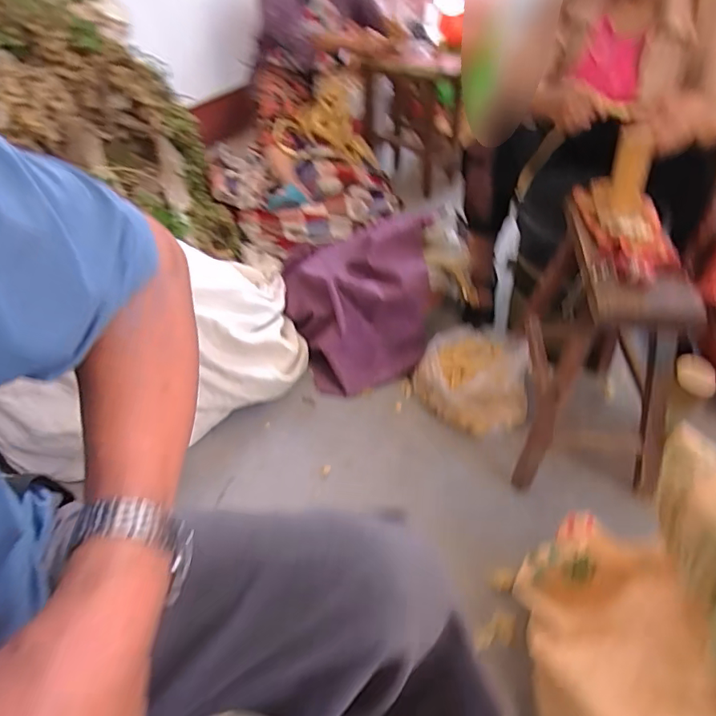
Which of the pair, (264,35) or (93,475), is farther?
(264,35)

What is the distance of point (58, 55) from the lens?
1.099 meters

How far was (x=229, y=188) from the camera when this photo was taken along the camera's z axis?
161.8cm

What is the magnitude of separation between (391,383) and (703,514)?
72.9cm

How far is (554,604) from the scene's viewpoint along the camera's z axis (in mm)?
671

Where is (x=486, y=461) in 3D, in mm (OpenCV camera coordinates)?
(259, 206, 995)

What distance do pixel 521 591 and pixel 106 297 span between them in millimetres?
656

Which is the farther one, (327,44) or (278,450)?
(327,44)

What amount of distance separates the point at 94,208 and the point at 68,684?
0.773 ft

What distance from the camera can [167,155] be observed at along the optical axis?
1379mm

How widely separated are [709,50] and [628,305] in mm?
714

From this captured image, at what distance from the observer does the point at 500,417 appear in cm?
103.1

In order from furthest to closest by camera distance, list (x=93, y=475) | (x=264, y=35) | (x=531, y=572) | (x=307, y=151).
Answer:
(x=264, y=35), (x=307, y=151), (x=531, y=572), (x=93, y=475)

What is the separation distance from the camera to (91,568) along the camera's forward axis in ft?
0.817

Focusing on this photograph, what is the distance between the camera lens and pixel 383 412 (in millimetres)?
1127

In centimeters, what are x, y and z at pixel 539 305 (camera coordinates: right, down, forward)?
(39.3, -11.5, 105.7)

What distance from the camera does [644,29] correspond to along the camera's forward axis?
1.078 meters

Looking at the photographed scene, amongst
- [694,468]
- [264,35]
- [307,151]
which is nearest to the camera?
[694,468]

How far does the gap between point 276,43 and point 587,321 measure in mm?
1852

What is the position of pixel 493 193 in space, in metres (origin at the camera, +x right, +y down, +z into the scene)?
(0.340, -0.411, 1.227)

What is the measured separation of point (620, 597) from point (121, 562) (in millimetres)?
669

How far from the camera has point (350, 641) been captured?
1.110 feet

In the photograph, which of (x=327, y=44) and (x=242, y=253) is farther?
(x=327, y=44)
